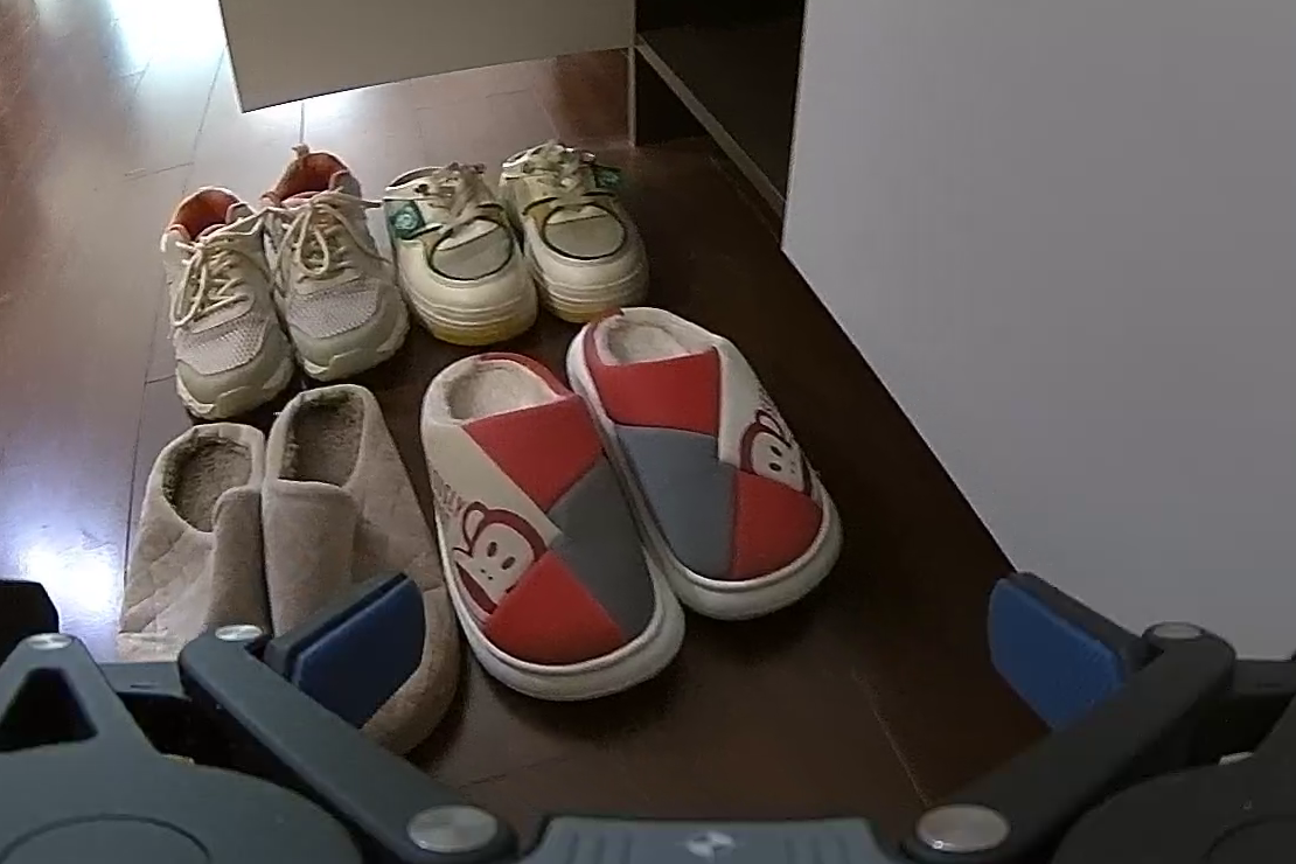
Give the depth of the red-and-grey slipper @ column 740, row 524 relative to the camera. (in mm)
Around 514 mm.
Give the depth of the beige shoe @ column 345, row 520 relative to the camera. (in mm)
Around 498 mm.
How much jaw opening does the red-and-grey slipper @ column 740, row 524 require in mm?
Somewhere near 109 mm.
